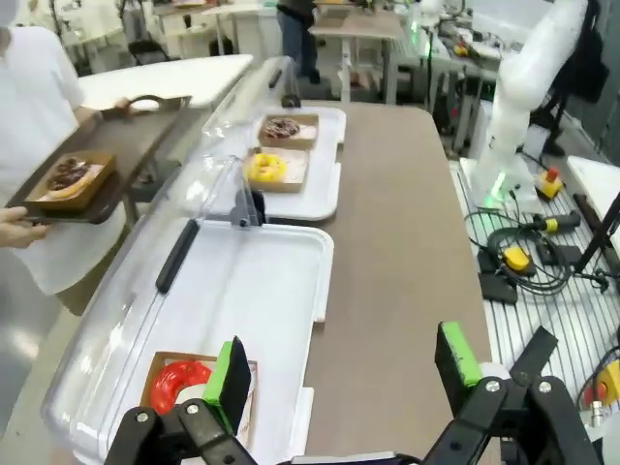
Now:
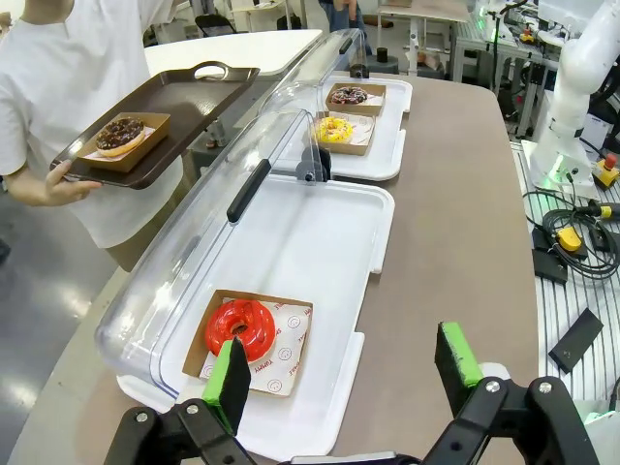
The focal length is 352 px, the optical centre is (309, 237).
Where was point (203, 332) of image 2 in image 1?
[149, 395]
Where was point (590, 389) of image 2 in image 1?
hidden
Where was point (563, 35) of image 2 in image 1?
[498, 45]
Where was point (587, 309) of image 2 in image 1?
[540, 326]
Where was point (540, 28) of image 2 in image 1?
[474, 39]
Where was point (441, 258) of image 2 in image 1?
[386, 298]
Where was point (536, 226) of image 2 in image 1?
[481, 248]
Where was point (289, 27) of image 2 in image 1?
[221, 51]
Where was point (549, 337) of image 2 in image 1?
[504, 361]
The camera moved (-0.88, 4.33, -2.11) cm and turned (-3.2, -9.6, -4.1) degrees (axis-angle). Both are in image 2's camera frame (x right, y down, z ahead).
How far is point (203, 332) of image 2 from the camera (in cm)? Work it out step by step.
In image 1: (149, 395)
Lens distortion: too large to triangulate
Estimated depth ≈ 44.3 cm
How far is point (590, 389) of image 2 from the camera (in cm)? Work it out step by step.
In image 1: hidden, so can't triangulate
Estimated depth ≈ 45.3 cm
